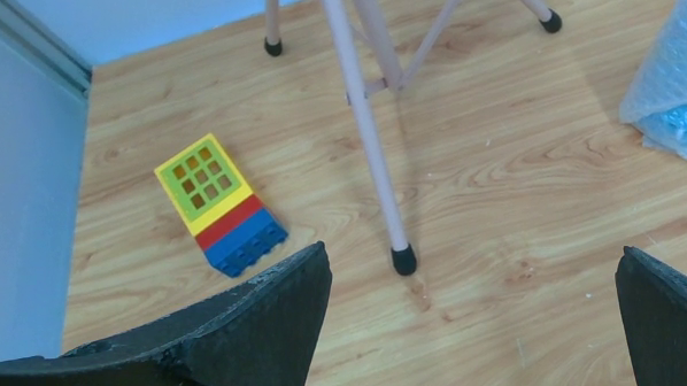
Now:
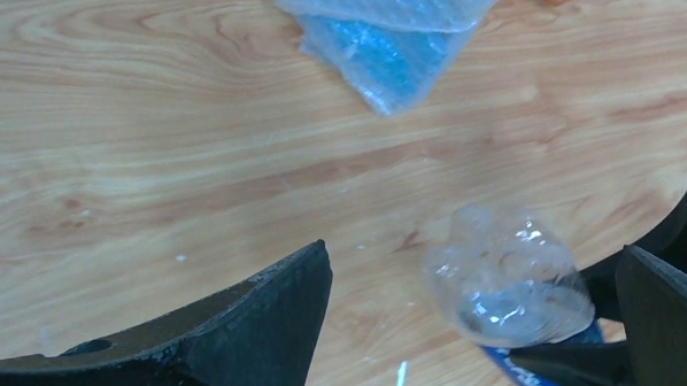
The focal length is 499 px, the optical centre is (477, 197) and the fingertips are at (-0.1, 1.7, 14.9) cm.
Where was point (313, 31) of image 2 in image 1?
[649, 128]
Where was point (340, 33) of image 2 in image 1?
[669, 121]
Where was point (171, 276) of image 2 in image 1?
[584, 307]
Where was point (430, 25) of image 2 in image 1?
out of view
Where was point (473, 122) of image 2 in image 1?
out of view
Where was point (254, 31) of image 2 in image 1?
[610, 143]
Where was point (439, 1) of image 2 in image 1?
out of view
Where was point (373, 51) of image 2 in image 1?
out of view
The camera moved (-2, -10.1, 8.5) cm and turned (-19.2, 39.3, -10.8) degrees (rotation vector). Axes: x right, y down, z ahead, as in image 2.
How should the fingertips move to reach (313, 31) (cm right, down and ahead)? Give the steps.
In image 1: (649, 128)
Lens distortion: small
Corrected for the turn = (649, 128) rotated by (19.2, -39.3, 10.8) degrees = (320, -60)
Shift in y = -60 - 31 = -91 px
Pixels from centre = -60 - 197 = -257 px
Depth = (focal length * move down - pixels from centre * move ahead) / shift = (499 * (-10.1) - (-257) * 8.5) / (-91) = (-5039.9 - (-2184.5)) / (-91) = -2855.4 / (-91) = 31.4 cm
Right of the camera: about -10.5 cm
Down from the camera: about -10.6 cm
From the fingertips = (right, down, depth) - fingertips = (-10.5, -10.6, 31.4) - (-0.1, 1.7, 14.9) = (-10.4, -12.3, 16.5) cm
Between the fingers? no
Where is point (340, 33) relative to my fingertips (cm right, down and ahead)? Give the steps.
In image 1: (669, 121)
Lens distortion: small
Corrected for the turn = (669, 121) rotated by (19.2, -39.3, 10.8) degrees = (342, -60)
Shift in y = -60 - 33 = -93 px
Pixels from centre = -60 - 197 = -257 px
Depth = (focal length * move down - pixels from centre * move ahead) / shift = (499 * (-10.1) - (-257) * 8.5) / (-93) = (-5039.9 - (-2184.5)) / (-93) = -2855.4 / (-93) = 30.7 cm
Right of the camera = (x - centre x) * depth / focal length = (340 - 477) * 30.7 / 499 = -8.4 cm
Down from the camera = (y - centre y) * depth / focal length = (33 - 197) * 30.7 / 499 = -10.1 cm
From the fingertips = (right, down, depth) - fingertips = (-8.4, -10.1, 30.7) - (-0.1, 1.7, 14.9) = (-8.3, -11.8, 15.8) cm
Between the fingers? no
